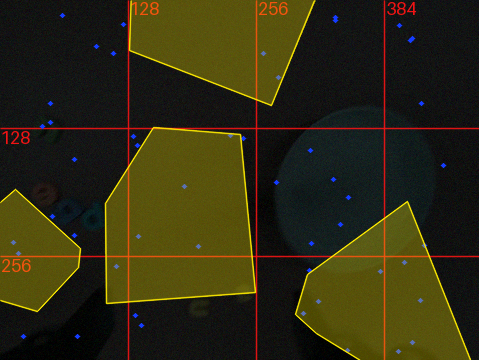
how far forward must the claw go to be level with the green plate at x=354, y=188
about 221 mm
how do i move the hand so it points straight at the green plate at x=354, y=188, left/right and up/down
172 mm to the right, 29 mm up
